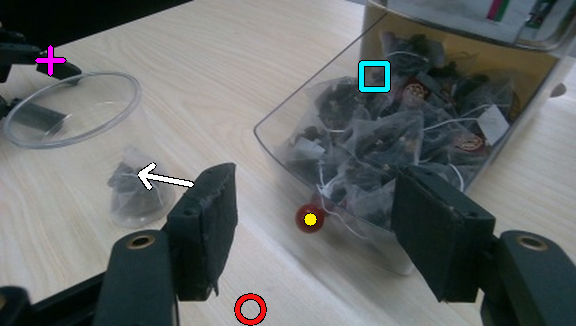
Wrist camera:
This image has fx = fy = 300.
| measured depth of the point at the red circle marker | 175 mm |
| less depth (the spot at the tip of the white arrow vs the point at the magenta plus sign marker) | the spot at the tip of the white arrow |
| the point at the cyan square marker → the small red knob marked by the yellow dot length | 122 mm |
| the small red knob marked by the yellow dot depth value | 173 mm |
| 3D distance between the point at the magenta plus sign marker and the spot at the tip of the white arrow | 267 mm |
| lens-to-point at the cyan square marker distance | 223 mm |
